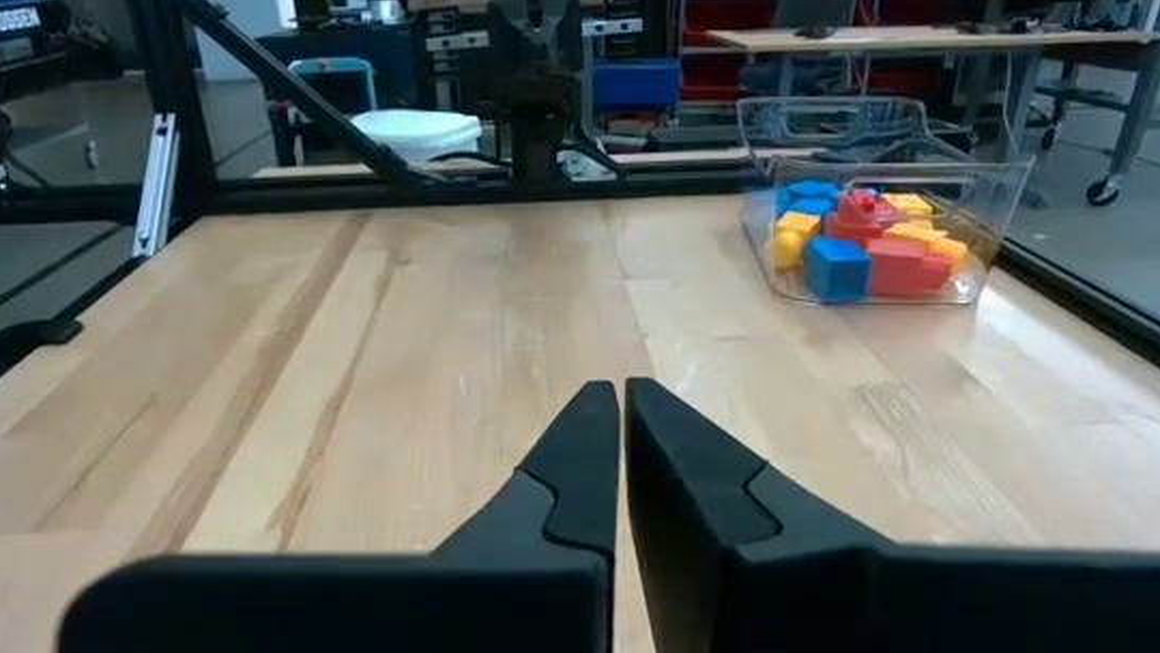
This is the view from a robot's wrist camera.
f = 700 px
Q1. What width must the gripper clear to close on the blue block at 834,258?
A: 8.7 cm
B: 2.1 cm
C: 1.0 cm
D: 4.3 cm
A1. D: 4.3 cm

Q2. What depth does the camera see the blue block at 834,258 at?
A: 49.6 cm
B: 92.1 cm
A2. A: 49.6 cm

